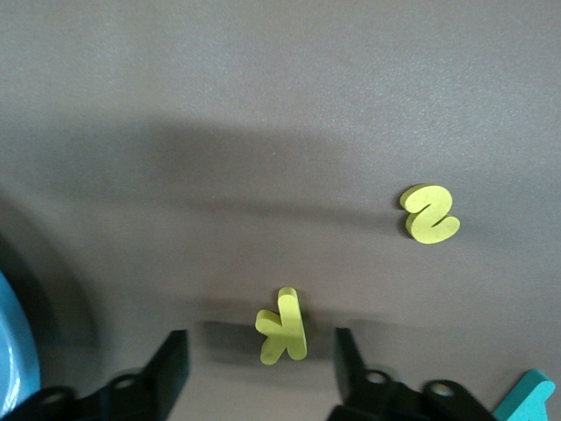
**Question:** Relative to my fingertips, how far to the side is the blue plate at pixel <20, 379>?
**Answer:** Best guess: 9.6 centimeters to the left.

